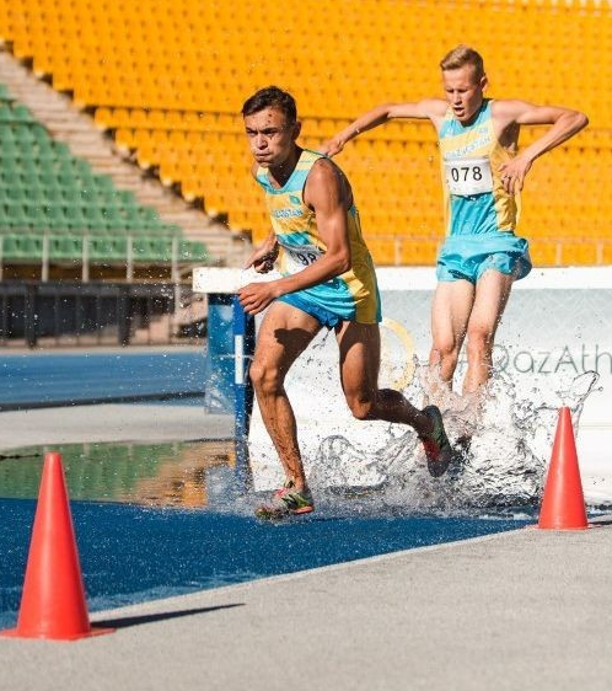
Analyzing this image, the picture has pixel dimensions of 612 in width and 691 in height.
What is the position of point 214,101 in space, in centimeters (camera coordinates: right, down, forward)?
(-168, -448, 3235)

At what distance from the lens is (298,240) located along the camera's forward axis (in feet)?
24.6

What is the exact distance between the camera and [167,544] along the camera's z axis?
6.80 meters

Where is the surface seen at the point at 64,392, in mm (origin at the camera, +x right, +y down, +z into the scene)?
(-2533, 496, 18597)

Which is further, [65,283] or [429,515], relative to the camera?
[65,283]

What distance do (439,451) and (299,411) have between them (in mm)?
2642

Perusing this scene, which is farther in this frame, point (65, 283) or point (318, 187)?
point (65, 283)

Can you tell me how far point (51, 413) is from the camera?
15330mm

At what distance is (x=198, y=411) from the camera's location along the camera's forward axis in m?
16.3

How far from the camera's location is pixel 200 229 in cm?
2892

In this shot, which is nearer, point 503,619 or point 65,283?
point 503,619

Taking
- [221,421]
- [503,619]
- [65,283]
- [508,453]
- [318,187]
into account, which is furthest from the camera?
[65,283]

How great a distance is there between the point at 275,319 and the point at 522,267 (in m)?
1.94

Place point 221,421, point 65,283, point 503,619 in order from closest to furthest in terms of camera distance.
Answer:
point 503,619 < point 221,421 < point 65,283

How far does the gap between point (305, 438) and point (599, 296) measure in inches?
83.6

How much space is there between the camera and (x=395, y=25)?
36263 mm

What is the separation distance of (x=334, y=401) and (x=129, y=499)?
2.23 meters

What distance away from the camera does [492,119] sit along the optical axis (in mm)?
8650

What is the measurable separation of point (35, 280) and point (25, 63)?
21.6 feet

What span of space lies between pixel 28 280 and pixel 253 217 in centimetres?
424

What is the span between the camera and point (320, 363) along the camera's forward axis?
10.7 meters

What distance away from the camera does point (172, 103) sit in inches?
1257

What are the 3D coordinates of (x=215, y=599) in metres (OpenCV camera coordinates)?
(-0.27, 0.76, 5.27)
